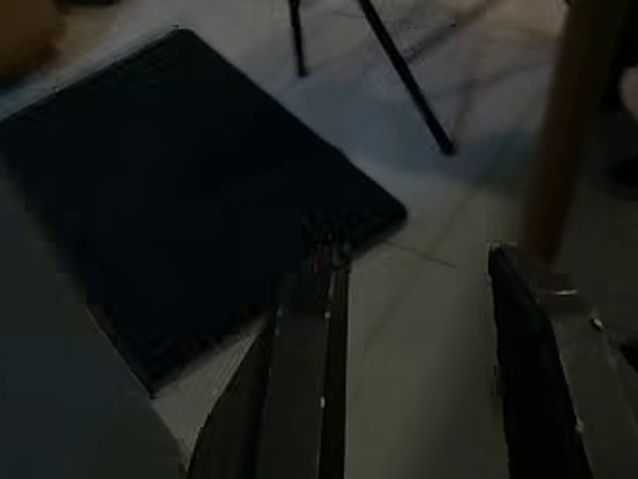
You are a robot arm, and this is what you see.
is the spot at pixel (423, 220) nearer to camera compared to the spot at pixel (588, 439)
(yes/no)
no

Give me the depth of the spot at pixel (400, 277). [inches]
I'd say 43.4 inches.

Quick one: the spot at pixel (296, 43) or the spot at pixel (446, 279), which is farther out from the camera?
It's the spot at pixel (296, 43).

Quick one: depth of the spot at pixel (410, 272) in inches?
It's about 43.5 inches away.

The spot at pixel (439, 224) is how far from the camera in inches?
About 45.5 inches.

